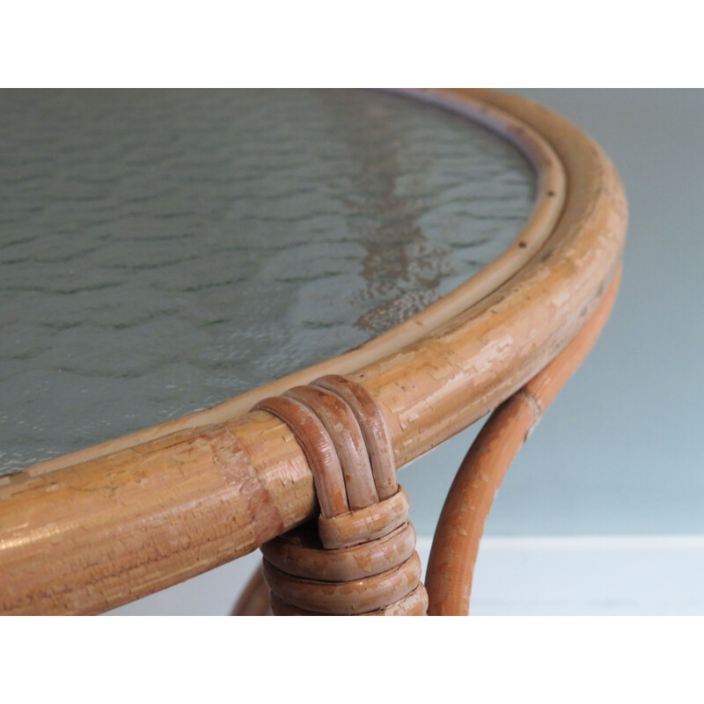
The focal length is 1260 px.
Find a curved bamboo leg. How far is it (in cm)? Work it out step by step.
Location: (494, 470)
Opposite edges: (428, 612), (618, 269)
Apparent size = sqrt((618 - 428)^2 + (612 - 269)^2) = 392 px
True size ≈ 13.6 cm
Depth = focal length * true size / apparent size = 1260 * 13.6 / 392 = 43.7 cm
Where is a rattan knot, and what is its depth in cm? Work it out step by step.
Location: (349, 512)
Opposite edges: (332, 375), (355, 614)
Apparent size = sqrt((355 - 332)^2 + (614 - 375)^2) = 240 px
True size ≈ 6.2 cm
Depth = focal length * true size / apparent size = 1260 * 6.2 / 240 = 32.5 cm
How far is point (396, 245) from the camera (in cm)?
47.7
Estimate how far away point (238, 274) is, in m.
0.448
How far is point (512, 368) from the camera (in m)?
0.380
